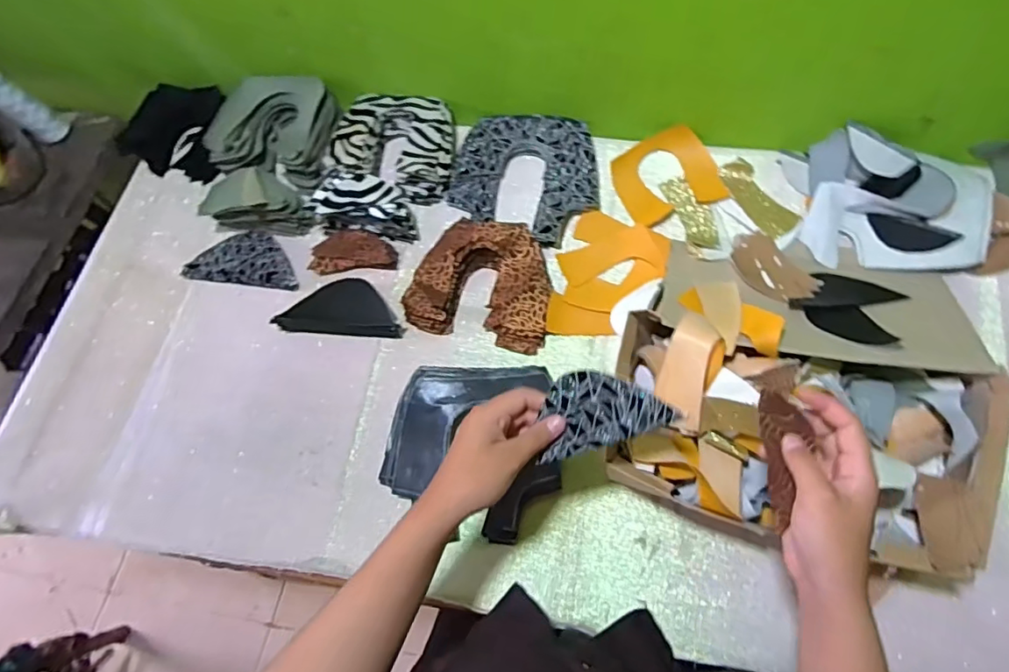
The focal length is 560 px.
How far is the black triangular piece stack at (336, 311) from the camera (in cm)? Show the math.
Edges: (269, 322), (404, 330)
Actual span: about 16.5 cm
Apparent span = sqrt((404 - 269)^2 + (330 - 322)^2) = 135 px
Depth = focal length * actual span / apparent span = 560 * 16.5 / 135 = 68.4 cm
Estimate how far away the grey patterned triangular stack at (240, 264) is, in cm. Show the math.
Edges: (181, 271), (299, 284)
Actual span: about 15.3 cm
Apparent span = sqrt((299 - 181)^2 + (284 - 271)^2) = 119 px
Depth = focal length * actual span / apparent span = 560 * 15.3 / 119 = 72.0 cm
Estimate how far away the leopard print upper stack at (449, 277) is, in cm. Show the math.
Edges: (404, 292), (552, 292)
Actual span: about 17.8 cm
Apparent span = 552 - 404 = 148 px
Depth = focal length * actual span / apparent span = 560 * 17.8 / 148 = 67.4 cm
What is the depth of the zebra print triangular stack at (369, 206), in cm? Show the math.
Edges: (306, 204), (416, 222)
Actual span: about 14.1 cm
Apparent span = sqrt((416 - 306)^2 + (222 - 204)^2) = 111 px
Depth = focal length * actual span / apparent span = 560 * 14.1 / 111 = 71.1 cm
